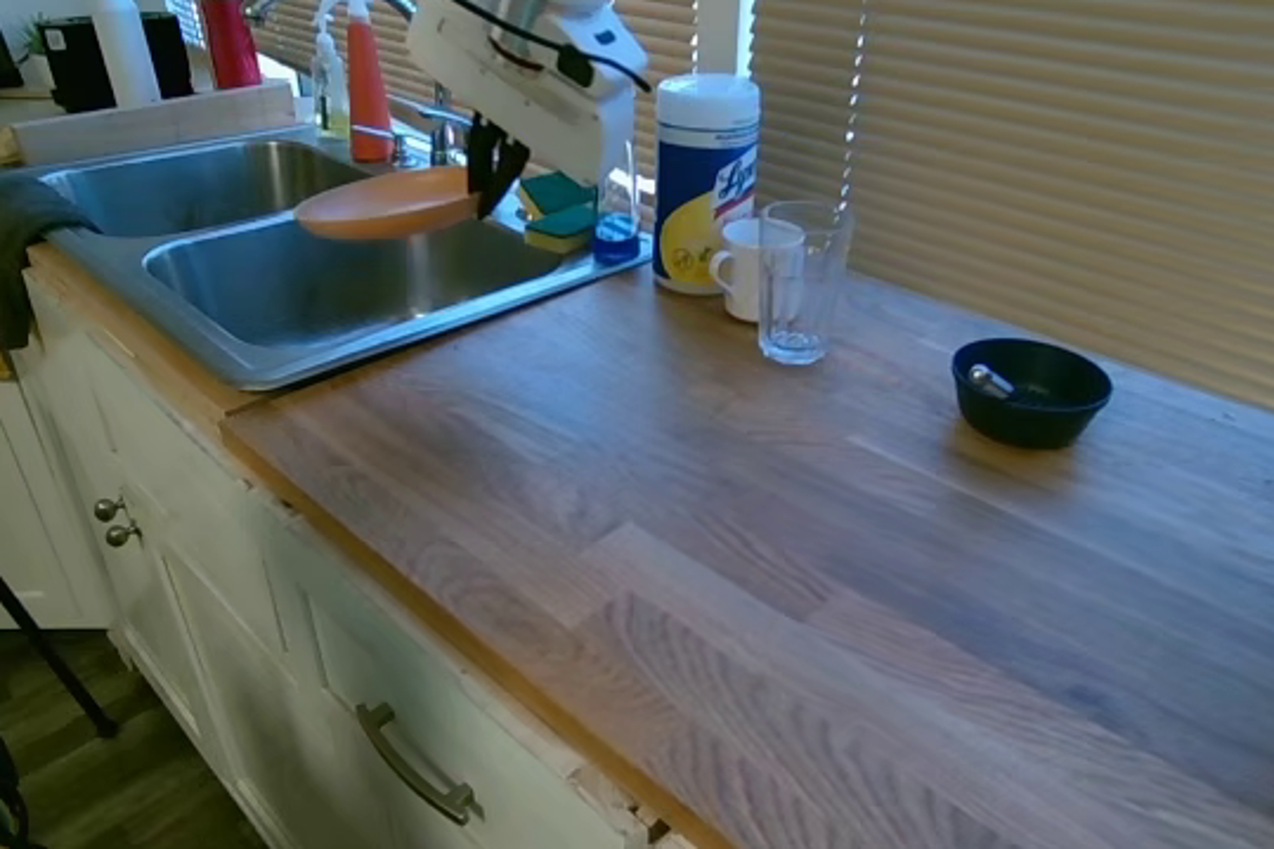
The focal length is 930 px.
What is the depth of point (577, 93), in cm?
67.9
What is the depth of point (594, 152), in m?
0.704
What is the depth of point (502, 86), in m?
0.723
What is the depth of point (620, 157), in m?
0.727
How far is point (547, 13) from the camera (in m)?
0.649
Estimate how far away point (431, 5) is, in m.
0.719
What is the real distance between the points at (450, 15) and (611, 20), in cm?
12.9
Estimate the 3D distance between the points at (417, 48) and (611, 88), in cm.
18.8
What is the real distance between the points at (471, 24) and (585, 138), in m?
0.123
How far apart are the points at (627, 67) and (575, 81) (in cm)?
4.0
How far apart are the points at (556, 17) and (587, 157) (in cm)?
10.2
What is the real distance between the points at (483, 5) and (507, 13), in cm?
3.1
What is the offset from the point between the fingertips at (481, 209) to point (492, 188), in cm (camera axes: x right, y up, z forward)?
1.5, 1.0, -3.3
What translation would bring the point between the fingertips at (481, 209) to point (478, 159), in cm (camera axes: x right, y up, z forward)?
0.5, 3.2, -4.1
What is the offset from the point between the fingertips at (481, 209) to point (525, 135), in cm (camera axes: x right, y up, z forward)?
5.0, 3.7, -8.8
